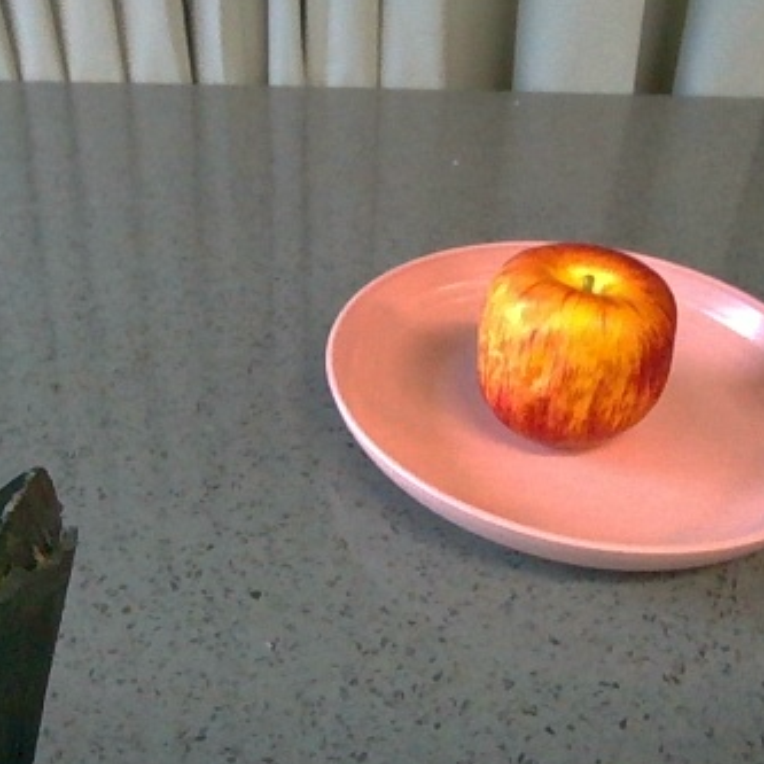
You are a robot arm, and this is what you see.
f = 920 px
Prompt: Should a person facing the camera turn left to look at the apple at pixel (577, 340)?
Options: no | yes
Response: yes

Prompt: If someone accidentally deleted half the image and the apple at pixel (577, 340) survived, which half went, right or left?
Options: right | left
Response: left

